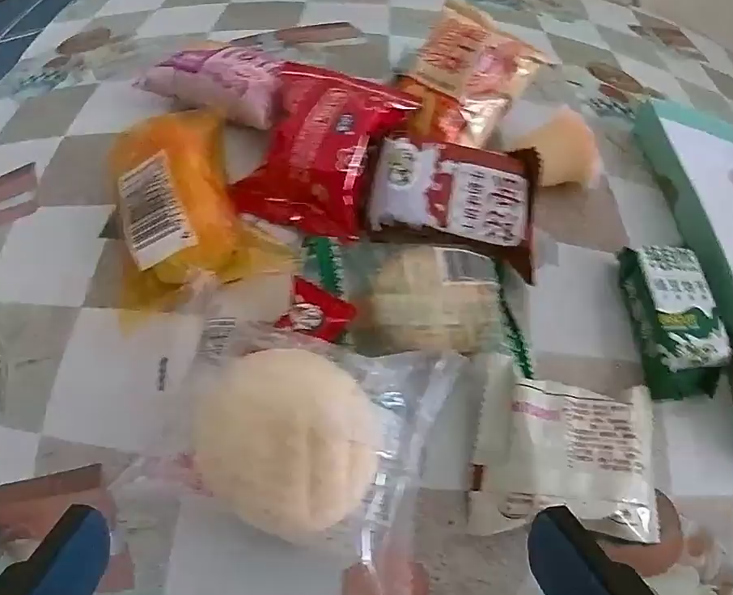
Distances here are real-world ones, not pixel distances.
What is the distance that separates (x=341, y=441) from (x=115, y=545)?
0.312 feet

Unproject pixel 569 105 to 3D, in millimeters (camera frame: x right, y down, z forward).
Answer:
(141, -135, 306)

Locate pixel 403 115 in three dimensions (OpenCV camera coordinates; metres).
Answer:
(0.018, -0.086, 0.223)

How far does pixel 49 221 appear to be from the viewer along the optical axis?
0.223 metres

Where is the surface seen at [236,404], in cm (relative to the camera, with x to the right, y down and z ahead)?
(-3.6, 3.0, 13.3)

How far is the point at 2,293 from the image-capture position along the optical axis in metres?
0.198

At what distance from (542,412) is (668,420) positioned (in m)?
0.079

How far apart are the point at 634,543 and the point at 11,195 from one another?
0.361 meters

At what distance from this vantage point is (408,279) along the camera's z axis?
191mm

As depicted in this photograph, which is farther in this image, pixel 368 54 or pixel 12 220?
pixel 368 54

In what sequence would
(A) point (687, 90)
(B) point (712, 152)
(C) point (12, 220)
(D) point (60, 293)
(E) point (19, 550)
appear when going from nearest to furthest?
(E) point (19, 550) → (D) point (60, 293) → (C) point (12, 220) → (B) point (712, 152) → (A) point (687, 90)

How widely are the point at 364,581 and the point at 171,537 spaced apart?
7.0 centimetres

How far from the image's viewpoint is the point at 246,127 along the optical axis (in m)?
0.265

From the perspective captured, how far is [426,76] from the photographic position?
0.744 ft

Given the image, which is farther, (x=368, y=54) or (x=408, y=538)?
(x=368, y=54)

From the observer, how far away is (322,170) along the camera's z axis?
20.4cm

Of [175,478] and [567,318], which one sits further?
[567,318]

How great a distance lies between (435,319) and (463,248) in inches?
1.53

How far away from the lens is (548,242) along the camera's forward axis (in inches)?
9.26

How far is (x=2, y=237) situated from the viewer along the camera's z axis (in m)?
0.217

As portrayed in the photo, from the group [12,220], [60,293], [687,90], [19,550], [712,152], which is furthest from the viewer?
[687,90]

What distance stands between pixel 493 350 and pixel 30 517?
0.192 metres

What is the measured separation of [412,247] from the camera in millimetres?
200
